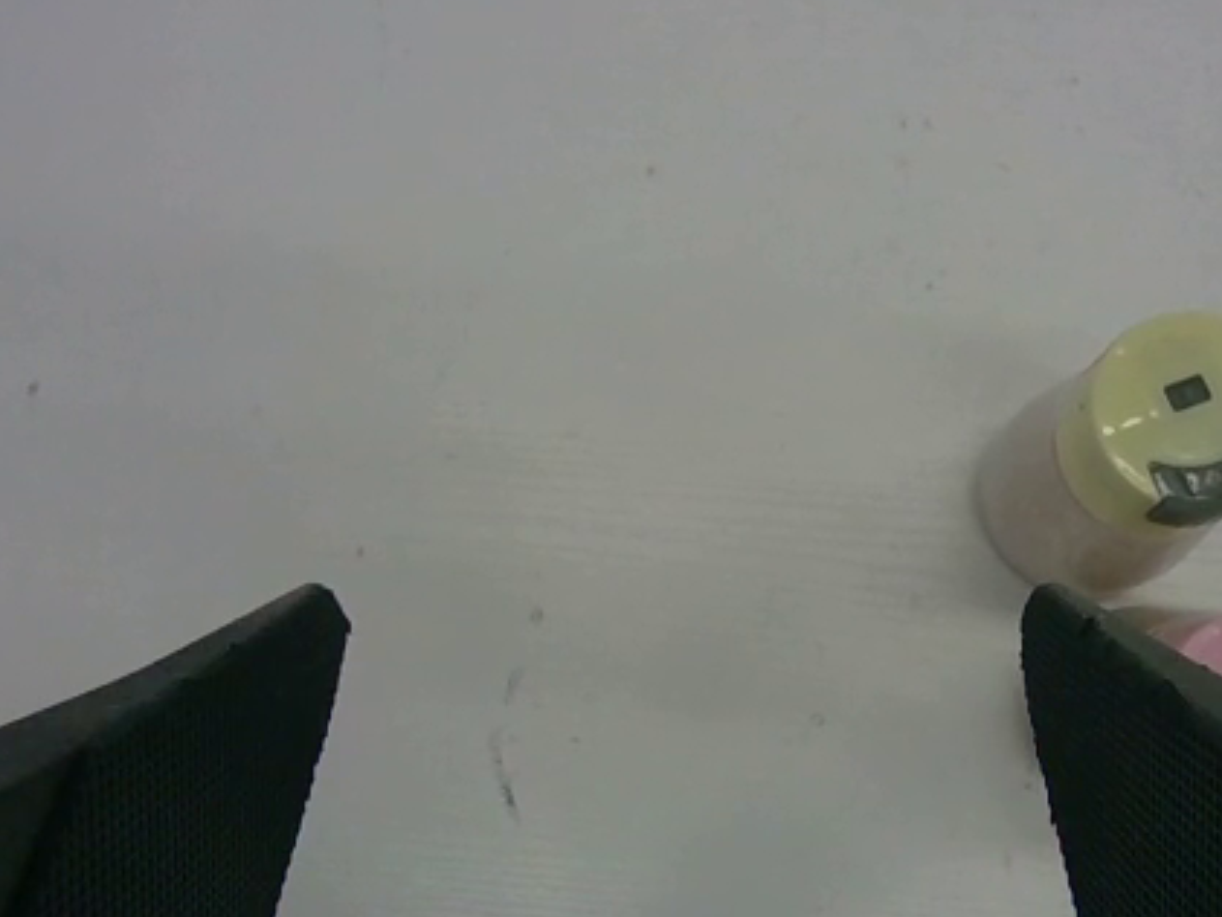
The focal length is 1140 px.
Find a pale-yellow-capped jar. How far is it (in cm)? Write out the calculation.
Pixel: (1179, 430)
Edge pixels: (1081, 375), (1200, 533)
Apparent size = sqrt((1200 - 1081)**2 + (533 - 375)**2) = 198 px
True size ~ 4.5 cm
Distance from the camera = focal length * true size / apparent size = 1140 * 4.5 / 198 = 25.9 cm
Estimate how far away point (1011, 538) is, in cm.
33.7
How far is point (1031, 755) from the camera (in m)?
0.339
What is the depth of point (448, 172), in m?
0.386
